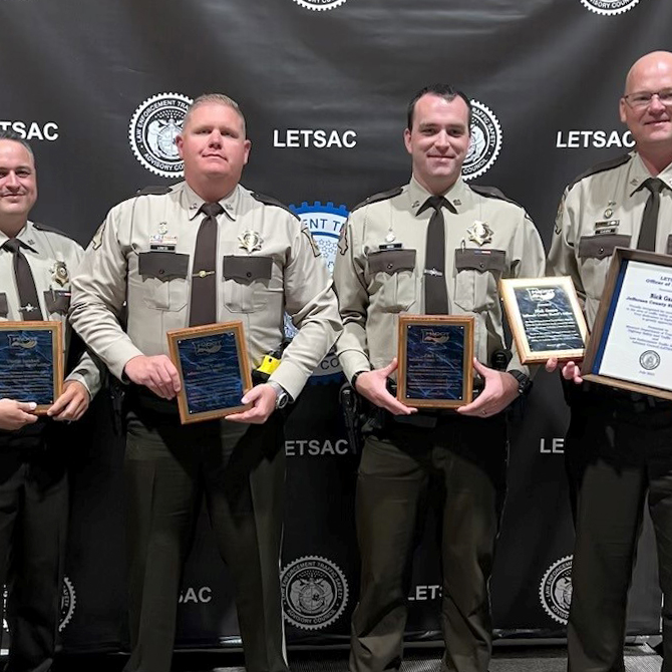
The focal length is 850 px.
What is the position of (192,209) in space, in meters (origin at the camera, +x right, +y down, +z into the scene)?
(-0.47, -0.41, 2.76)

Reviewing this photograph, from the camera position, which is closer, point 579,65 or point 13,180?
point 13,180

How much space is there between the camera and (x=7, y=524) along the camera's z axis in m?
2.65

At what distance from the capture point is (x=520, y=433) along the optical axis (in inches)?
133

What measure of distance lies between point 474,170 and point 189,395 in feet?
4.89

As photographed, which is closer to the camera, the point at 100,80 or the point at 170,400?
the point at 170,400

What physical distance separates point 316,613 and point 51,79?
230 centimetres

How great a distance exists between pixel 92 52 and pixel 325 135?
913 mm

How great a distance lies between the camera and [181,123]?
3.16 metres

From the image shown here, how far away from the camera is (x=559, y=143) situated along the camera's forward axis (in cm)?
330

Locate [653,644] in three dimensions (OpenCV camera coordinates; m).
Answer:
(1.29, 1.26, 3.48)

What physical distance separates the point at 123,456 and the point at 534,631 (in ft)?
5.93

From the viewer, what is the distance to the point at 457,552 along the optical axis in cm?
277

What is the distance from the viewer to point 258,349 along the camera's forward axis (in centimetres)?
277

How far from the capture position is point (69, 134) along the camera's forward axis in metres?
3.14

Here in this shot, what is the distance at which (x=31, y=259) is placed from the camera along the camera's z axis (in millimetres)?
2715

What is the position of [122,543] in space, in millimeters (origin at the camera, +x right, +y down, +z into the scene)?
(-833, 810, 3295)

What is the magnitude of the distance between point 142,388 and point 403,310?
0.88 metres

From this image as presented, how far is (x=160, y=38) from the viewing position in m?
3.13

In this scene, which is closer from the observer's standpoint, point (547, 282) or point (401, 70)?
point (547, 282)

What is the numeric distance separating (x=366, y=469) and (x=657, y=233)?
1.18 m
